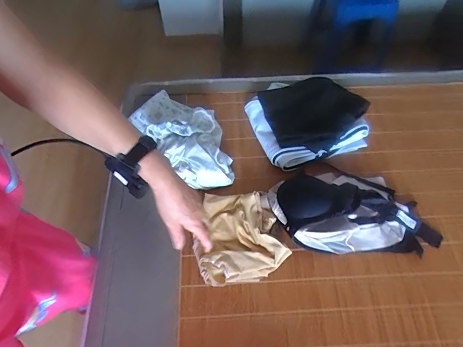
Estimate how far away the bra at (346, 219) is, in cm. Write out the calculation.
Edge pixels: (285, 230), (441, 234)
Actual size ≈ 33.1 cm
Size in pixels = √((441 − 285)² + (234 − 230)²) = 156 px
Focal length ≈ 340 px
Distance = focal length × actual size ÷ size in pixels = 340 × 33.1 ÷ 156 = 72.1 cm
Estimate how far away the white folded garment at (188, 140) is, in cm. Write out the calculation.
Edge pixels: (153, 95), (231, 184)
Actual size ≈ 28.4 cm
Size in pixels = √((231 − 153)² + (184 − 95)²) = 118 px
Distance = focal length × actual size ÷ size in pixels = 340 × 28.4 ÷ 118 = 81.8 cm
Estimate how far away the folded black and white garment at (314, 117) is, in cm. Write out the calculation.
Edge pixels: (257, 139), (369, 102)
Actual size ≈ 29.7 cm
Size in pixels = √((369 − 257)² + (139 − 102)²) = 118 px
Distance = focal length × actual size ÷ size in pixels = 340 × 29.7 ÷ 118 = 85.6 cm
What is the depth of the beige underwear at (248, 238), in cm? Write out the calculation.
Edge pixels: (193, 251), (292, 251)
Actual size ≈ 20.4 cm
Size in pixels = 292 − 193 = 99 px
Distance = focal length × actual size ÷ size in pixels = 340 × 20.4 ÷ 99 = 70.1 cm
